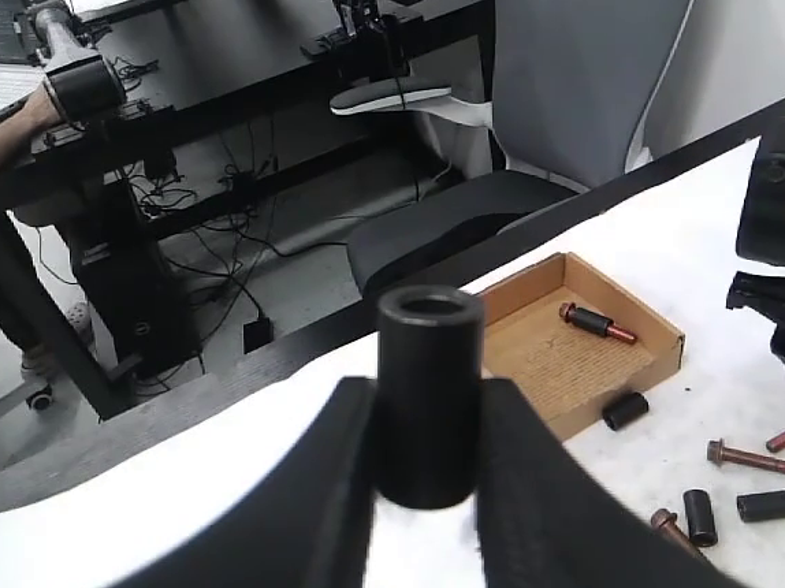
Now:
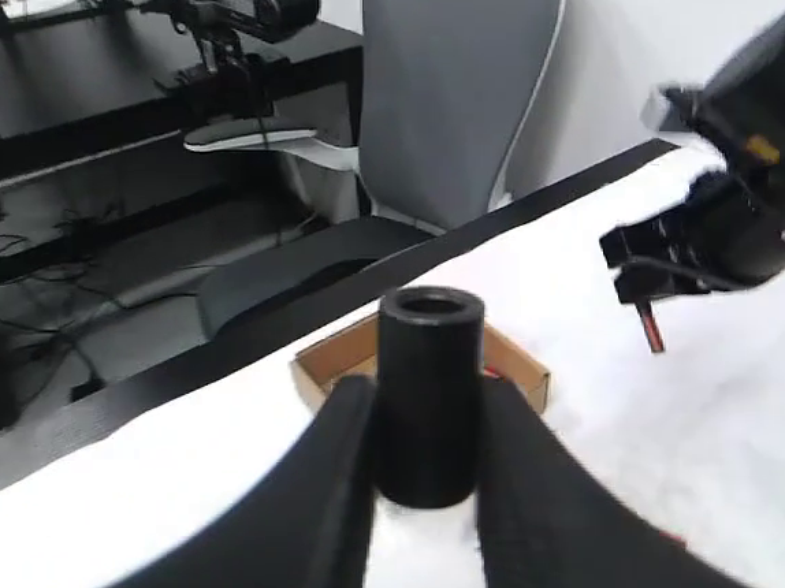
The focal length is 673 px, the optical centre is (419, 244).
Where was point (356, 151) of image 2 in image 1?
[489, 106]
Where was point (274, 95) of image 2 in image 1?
[409, 54]
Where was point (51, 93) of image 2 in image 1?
[214, 65]
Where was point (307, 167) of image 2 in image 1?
[441, 123]
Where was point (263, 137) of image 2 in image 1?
[401, 98]
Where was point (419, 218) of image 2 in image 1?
[552, 171]
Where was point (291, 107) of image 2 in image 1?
[426, 64]
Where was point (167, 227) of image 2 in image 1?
[314, 180]
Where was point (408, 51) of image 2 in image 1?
[542, 3]
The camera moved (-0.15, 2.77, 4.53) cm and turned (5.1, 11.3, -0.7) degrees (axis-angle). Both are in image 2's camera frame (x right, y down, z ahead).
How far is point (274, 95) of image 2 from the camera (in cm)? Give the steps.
Same point in image 1: (409, 54)
Lens distortion: small
Without the rotation = (409, 54) rotated by (-5.1, -11.3, 0.7) degrees = (278, 113)
Shift in y = 113 - 95 = 18 px
Pixels from centre = 113 - 244 = -131 px
Depth = (focal length × move down - pixels from centre × move ahead) / shift = (673 × 2.77 - (-131) × 4.53) / 18 = (1864.21 - (-593.43)) / 18 = 2457.64 / 18 = 136.5 cm
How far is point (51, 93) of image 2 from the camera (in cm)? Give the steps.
Same point in image 1: (214, 65)
Lens distortion: small
Without the rotation = (214, 65) rotated by (-5.1, -11.3, 0.7) degrees = (66, 112)
Shift in y = 112 - 93 = 19 px
Pixels from centre = 112 - 244 = -132 px
Depth = (focal length × move down - pixels from centre × move ahead) / shift = (673 × 2.77 - (-132) × 4.53) / 19 = (1864.21 - (-597.96)) / 19 = 2462.17 / 19 = 129.6 cm
